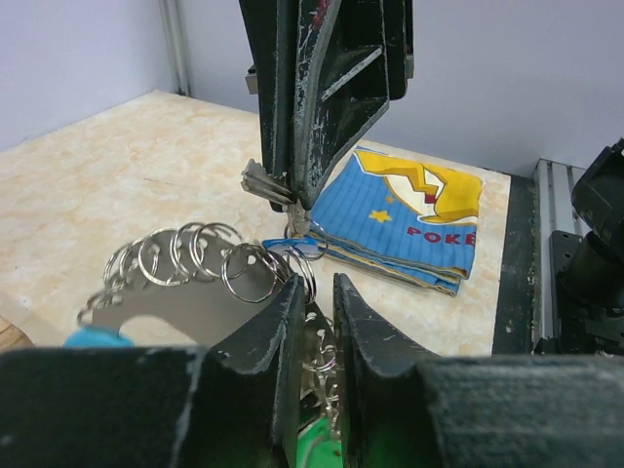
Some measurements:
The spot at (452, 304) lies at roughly 14.9in from the camera.
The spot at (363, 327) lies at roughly 3.6in from the camera.
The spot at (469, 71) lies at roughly 23.4in from the camera.
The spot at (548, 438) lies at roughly 1.1in from the camera.
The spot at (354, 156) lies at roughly 21.9in from the camera.
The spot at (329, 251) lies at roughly 16.3in from the camera.
